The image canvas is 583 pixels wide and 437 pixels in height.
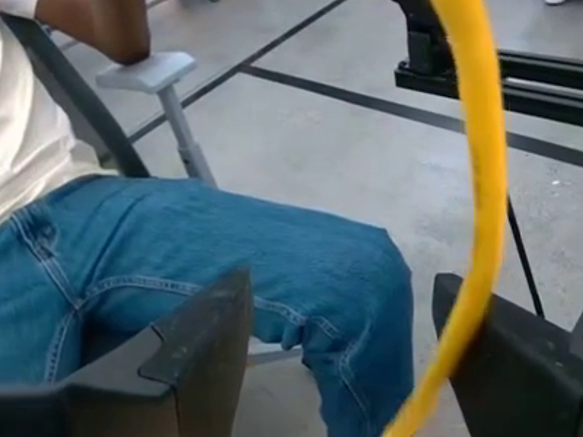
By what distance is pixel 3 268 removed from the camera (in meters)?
0.620

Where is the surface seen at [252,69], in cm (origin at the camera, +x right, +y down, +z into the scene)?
(-19.5, -76.0, 239.4)

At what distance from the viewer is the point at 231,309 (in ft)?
0.277

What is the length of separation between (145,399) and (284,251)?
0.467m

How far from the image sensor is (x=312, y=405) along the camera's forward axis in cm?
106.5

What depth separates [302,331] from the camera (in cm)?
50.9

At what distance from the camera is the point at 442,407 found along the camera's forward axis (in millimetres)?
1014

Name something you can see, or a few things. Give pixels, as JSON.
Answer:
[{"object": "thin yellow cord", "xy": [490, 207]}]

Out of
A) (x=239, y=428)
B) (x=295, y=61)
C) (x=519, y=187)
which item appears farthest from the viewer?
(x=295, y=61)

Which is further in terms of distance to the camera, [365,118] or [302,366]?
[365,118]

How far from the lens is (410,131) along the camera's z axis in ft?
5.624

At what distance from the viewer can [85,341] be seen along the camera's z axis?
0.680 metres

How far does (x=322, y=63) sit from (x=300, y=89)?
227mm

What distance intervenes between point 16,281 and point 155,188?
210 mm

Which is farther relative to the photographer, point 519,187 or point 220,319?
point 519,187

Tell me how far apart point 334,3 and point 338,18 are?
0.214 m

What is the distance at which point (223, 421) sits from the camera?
8.6 cm

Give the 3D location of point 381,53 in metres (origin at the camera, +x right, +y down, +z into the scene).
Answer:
(0.421, -0.776, 2.192)
